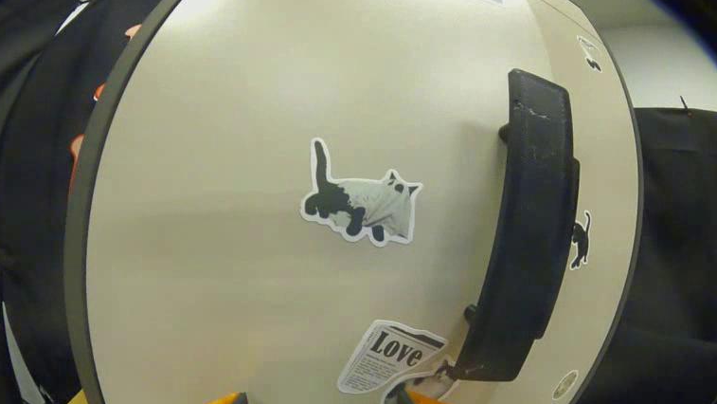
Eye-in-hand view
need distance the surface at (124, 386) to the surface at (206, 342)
88 millimetres
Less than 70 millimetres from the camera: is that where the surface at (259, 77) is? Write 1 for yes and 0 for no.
0
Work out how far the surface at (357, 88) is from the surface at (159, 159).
106 millimetres
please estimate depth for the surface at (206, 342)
125 millimetres
